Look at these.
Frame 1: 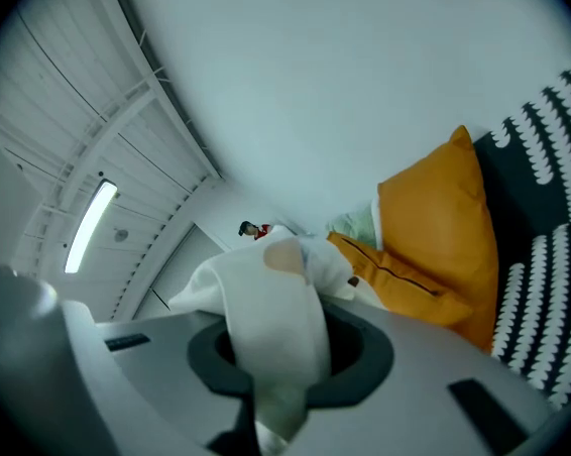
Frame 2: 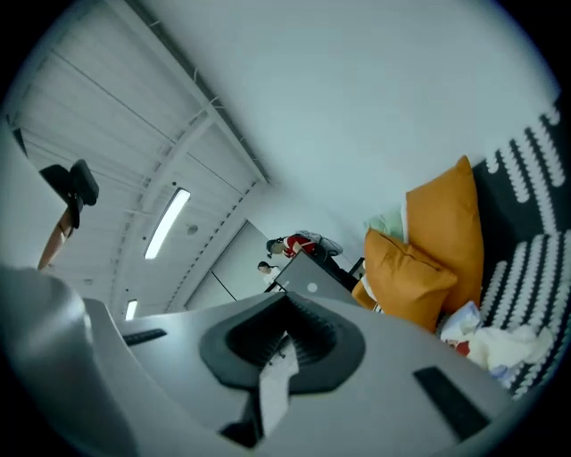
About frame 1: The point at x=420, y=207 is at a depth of 27.2 centimetres.
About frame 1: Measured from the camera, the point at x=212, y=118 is 101.4 centimetres away.
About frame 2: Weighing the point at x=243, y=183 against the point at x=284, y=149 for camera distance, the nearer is the point at x=284, y=149.
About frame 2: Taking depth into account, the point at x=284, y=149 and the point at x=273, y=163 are 56.5 centimetres apart.
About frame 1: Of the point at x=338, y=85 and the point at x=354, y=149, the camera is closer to the point at x=338, y=85.
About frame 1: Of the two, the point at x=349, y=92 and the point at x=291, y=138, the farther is the point at x=291, y=138.
